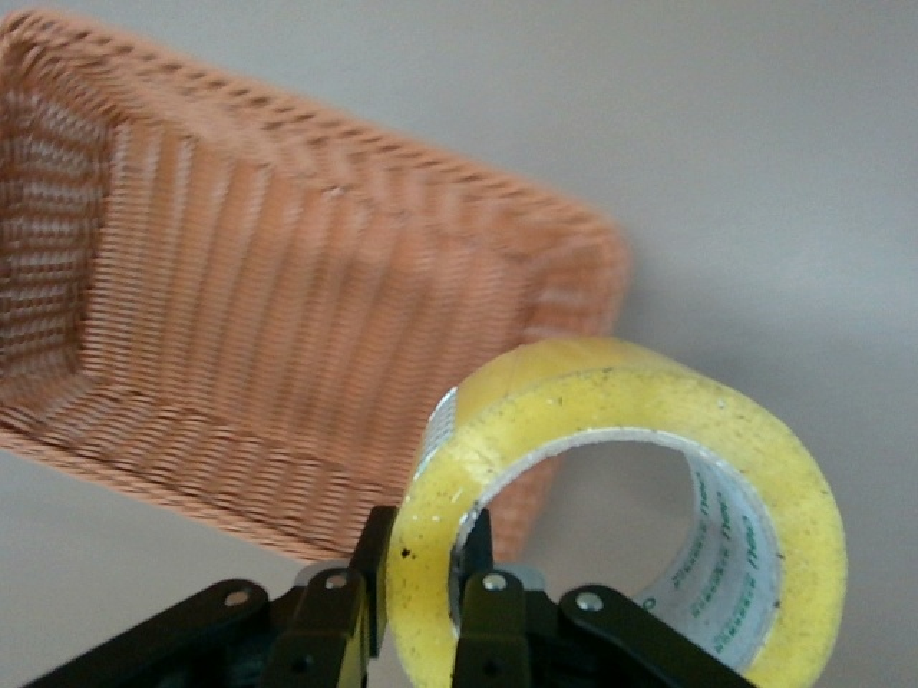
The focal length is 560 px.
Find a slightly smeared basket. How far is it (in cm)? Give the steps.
Location: (253, 280)
Edges: (183, 512), (331, 110)
Apparent size = sqrt((331 - 183)**2 + (512 - 110)**2) = 428 px
Physical size ~ 24.5 cm
Distance from the camera = focal length * physical size / apparent size = 560 * 24.5 / 428 = 32.1 cm
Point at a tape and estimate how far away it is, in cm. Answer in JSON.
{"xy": [753, 584], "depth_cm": 14.2}
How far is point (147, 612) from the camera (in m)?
0.42
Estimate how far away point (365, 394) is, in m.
0.36
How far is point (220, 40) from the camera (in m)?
0.33
